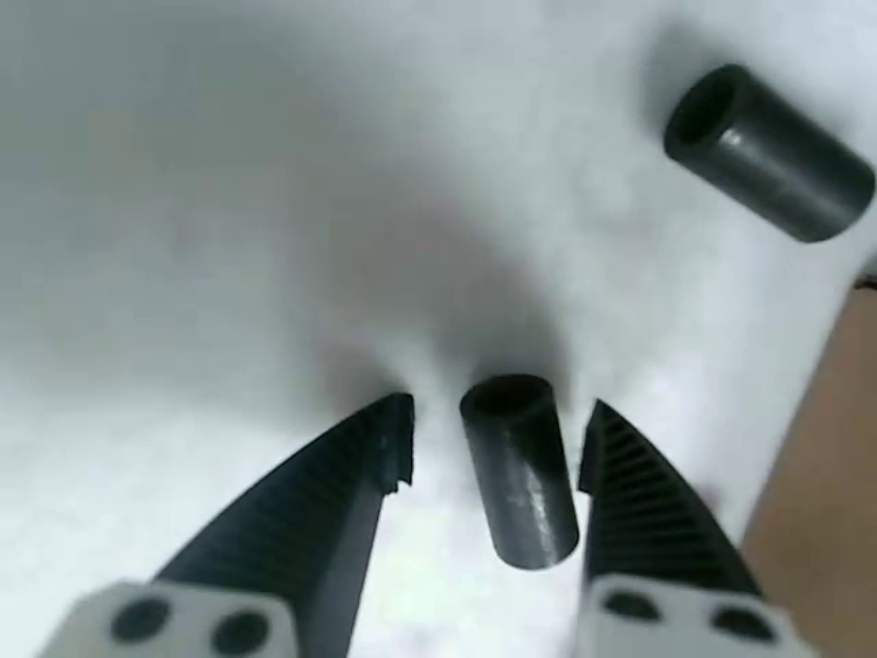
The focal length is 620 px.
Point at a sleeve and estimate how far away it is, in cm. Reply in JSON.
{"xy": [521, 473], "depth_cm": 11.2}
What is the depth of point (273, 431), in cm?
11.3
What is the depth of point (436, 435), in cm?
12.2
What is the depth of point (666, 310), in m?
0.12
